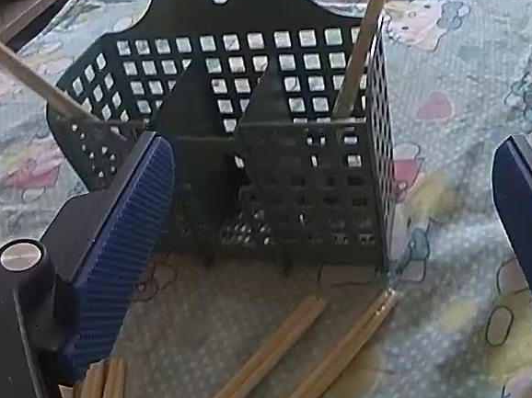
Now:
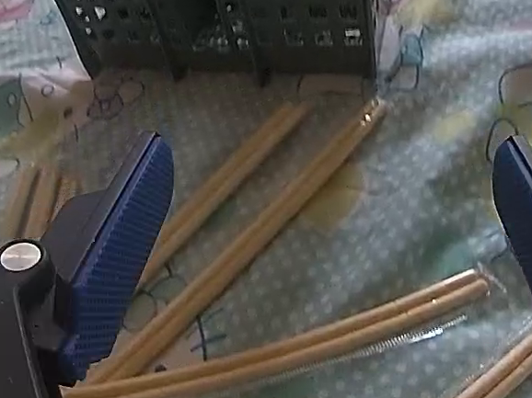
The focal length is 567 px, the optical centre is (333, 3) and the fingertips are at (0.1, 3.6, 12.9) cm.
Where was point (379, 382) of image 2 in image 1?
out of view
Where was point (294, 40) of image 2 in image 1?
[314, 238]
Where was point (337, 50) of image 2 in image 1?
[352, 247]
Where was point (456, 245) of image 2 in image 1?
out of view
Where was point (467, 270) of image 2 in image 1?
out of view
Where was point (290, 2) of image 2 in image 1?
[305, 193]
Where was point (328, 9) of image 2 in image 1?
[341, 199]
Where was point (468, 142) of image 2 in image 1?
[470, 331]
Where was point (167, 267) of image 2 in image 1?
out of view
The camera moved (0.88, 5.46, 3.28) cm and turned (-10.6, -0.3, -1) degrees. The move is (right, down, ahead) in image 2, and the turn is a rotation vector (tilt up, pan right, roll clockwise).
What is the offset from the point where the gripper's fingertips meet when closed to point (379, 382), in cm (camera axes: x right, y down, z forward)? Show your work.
In image 1: out of view, so can't triangulate
Estimated depth ≈ 15.7 cm
Right of the camera ≈ 1.5 cm
Down from the camera ≈ 12.6 cm
From the fingertips = (right, down, depth) − fingertips = (1.5, 12.6, 15.7) − (0.1, 3.6, 12.9) = (1.4, 9.0, 2.8) cm
Between the fingers? no
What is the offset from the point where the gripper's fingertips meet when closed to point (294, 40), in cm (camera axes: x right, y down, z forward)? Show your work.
In image 1: (314, 238)
Lens distortion: too large to triangulate
Estimated depth ≈ 27.5 cm
Right of the camera = (x − centre x) × depth / focal length = (294 − 333) × 27.5 / 567 = -1.9 cm
Down from the camera = (y − centre y) × depth / focal length = (40 − 3) × 27.5 / 567 = 1.8 cm
From the fingertips = (right, down, depth) − fingertips = (-1.9, 1.8, 27.5) − (0.1, 3.6, 12.9) = (-2.0, -1.8, 14.6) cm
Between the fingers? no
